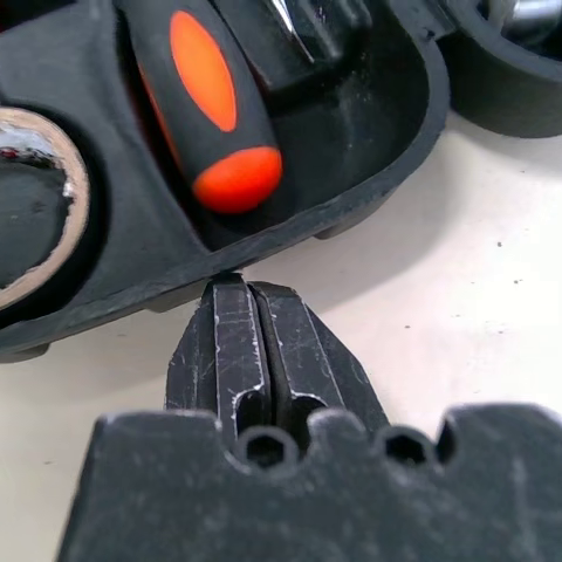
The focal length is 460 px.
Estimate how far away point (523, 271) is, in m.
0.12
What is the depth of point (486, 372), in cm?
11.2
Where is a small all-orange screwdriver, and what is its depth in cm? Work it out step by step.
Location: (205, 98)
Opposite edges: (158, 115), (252, 77)
Apparent size = √((252 − 158)² + (115 − 77)²) = 101 px
True size ≈ 2.5 cm
Distance = focal length × true size / apparent size = 460 × 2.5 / 101 = 11.4 cm
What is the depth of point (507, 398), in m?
0.11
